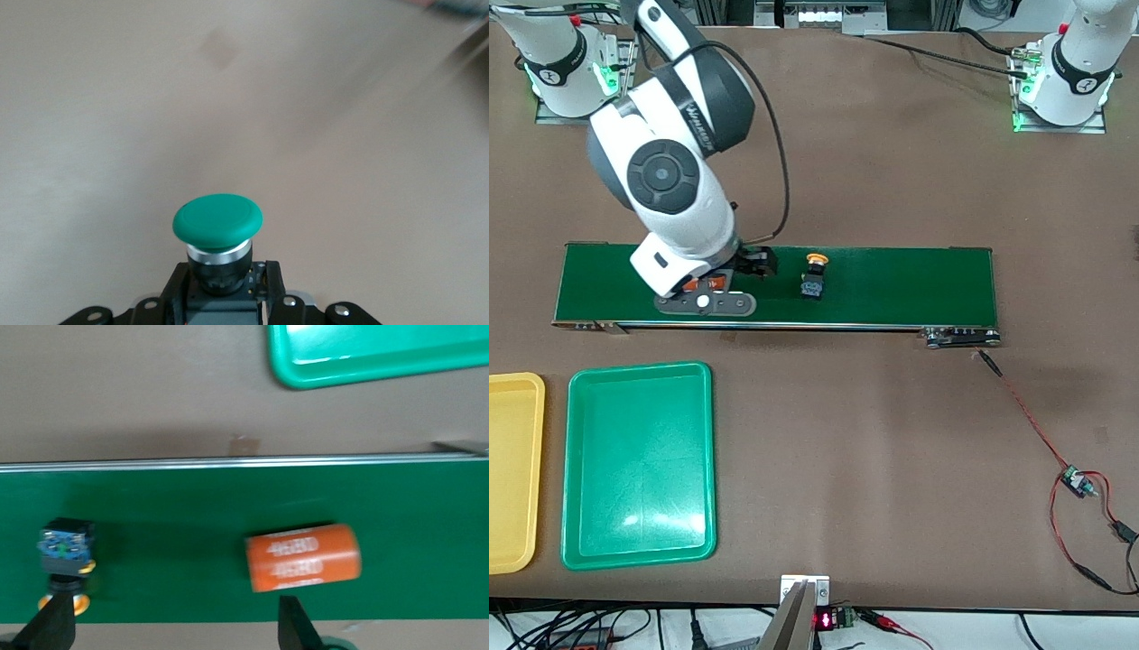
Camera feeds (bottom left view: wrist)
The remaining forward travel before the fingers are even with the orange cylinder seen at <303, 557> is 10.6 centimetres.
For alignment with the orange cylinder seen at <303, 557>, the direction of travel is right.
